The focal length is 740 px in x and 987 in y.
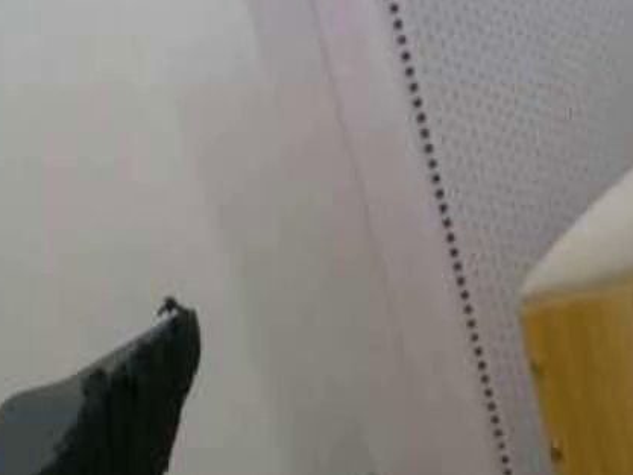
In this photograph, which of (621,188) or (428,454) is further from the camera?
(428,454)

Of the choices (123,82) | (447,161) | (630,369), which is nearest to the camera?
(630,369)

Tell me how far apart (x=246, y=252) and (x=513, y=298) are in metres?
0.607

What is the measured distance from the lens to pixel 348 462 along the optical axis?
1.438 m

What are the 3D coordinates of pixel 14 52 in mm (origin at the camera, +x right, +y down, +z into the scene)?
(-427, -196, 1183)

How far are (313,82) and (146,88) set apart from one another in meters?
0.447

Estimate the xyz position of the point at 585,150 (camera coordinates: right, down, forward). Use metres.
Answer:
(0.354, -0.088, 0.947)

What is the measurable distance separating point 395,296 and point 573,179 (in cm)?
26.0

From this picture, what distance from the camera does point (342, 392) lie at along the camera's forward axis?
144.8cm

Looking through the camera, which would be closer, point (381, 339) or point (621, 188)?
point (621, 188)

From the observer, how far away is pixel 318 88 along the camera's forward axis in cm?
93.2

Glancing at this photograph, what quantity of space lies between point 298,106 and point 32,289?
464 millimetres

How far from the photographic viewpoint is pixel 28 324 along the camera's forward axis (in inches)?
45.21

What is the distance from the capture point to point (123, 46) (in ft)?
4.188

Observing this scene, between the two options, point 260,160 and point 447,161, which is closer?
point 447,161

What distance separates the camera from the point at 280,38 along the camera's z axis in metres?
0.965

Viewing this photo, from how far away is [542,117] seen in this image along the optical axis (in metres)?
0.908

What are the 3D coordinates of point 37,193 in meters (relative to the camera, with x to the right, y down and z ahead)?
(-0.401, -0.044, 1.178)

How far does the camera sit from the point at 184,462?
1255mm

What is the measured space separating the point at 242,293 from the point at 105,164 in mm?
273

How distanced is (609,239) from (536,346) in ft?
0.291

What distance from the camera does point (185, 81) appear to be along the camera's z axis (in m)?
1.328

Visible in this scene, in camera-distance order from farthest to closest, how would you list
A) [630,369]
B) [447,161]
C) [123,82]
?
[123,82] → [447,161] → [630,369]
